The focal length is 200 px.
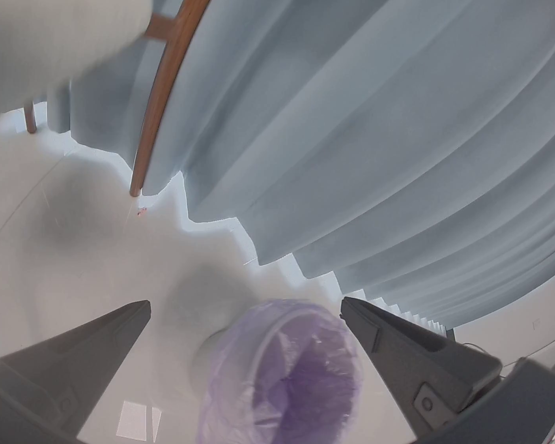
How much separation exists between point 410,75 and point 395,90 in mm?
36

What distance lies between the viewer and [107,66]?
0.674 feet

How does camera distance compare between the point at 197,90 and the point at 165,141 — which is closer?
the point at 197,90

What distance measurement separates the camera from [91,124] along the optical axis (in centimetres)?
28.3

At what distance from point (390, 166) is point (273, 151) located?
0.19 meters

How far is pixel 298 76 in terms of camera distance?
0.777 feet

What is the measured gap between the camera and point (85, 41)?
0.500 ft

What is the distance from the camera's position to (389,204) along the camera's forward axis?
43.3 centimetres

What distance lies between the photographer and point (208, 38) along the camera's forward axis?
17.8 cm

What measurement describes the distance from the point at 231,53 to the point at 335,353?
494 mm

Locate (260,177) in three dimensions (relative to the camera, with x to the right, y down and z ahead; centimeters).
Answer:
(-3.3, -9.0, 39.9)

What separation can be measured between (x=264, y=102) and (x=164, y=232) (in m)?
0.36

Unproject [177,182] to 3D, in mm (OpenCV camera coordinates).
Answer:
(-276, -108, 514)

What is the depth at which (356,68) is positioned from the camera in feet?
0.72

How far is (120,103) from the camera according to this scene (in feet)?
0.94

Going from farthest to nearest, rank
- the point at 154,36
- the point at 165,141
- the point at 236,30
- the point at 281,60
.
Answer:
1. the point at 165,141
2. the point at 281,60
3. the point at 236,30
4. the point at 154,36

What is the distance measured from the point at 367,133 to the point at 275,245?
0.999ft

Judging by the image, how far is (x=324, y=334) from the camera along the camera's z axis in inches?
12.30

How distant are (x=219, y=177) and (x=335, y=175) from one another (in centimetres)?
21.5

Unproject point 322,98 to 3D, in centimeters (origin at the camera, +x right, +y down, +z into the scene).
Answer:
(6.8, -16.8, 25.2)

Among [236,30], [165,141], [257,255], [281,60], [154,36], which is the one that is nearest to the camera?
[154,36]

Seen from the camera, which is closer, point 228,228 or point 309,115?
point 309,115

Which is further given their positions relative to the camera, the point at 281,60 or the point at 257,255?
the point at 257,255
